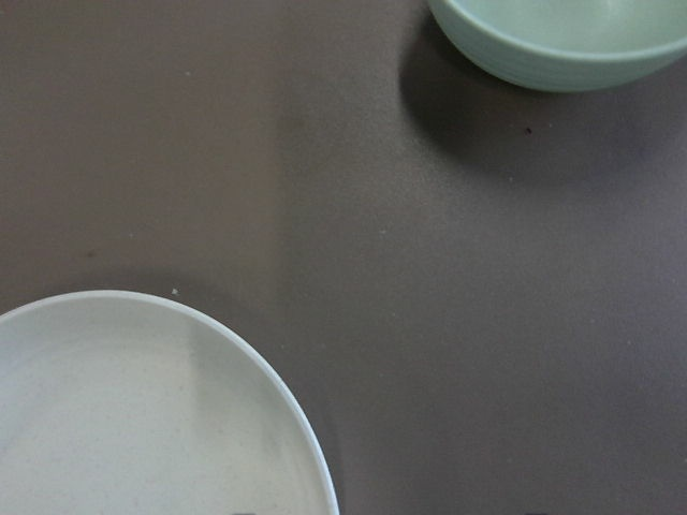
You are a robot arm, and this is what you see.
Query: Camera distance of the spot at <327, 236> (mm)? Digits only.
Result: 225
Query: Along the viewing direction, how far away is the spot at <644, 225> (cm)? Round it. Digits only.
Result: 21
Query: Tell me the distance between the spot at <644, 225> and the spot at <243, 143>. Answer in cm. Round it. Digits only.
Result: 18
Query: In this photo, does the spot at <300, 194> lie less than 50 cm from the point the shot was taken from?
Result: Yep.
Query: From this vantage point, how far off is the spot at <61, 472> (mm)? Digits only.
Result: 210
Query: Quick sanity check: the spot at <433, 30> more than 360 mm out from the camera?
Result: Nope.
